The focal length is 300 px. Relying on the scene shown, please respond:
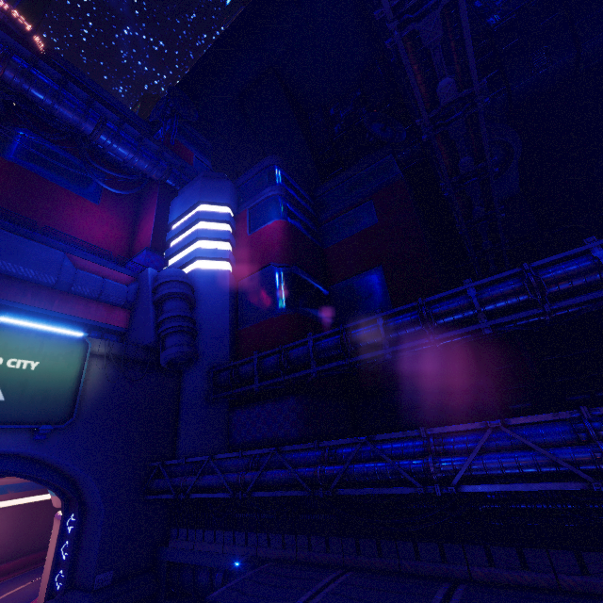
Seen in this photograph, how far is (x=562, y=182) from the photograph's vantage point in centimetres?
4009

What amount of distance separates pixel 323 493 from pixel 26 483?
51.1 meters

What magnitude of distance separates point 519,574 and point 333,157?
2288 inches

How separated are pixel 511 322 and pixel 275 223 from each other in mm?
21835

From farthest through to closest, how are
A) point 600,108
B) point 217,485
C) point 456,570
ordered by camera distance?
point 600,108
point 217,485
point 456,570

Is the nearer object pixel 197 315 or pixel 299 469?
pixel 299 469

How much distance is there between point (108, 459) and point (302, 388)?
13.5 meters

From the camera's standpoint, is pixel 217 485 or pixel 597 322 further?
pixel 597 322

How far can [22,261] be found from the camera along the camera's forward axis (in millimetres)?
20344

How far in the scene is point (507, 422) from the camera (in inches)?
409

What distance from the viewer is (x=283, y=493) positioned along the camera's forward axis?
14.5 metres

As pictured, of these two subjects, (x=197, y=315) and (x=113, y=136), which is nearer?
(x=197, y=315)

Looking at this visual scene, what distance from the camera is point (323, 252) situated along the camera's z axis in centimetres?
3544

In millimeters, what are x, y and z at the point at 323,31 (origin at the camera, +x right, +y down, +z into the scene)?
(3621, -44150, 49312)

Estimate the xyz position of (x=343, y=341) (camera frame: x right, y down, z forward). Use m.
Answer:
(2.65, 2.53, 19.05)

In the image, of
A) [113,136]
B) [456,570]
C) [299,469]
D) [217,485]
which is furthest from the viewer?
[113,136]

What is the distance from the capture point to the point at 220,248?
32.2 meters

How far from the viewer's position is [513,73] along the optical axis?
141 feet

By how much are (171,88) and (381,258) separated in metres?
40.7

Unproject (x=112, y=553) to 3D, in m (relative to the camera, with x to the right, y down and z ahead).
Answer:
(-11.26, 15.02, 17.97)

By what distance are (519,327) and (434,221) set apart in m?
38.5

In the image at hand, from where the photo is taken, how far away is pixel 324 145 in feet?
183

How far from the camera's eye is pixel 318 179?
54031mm
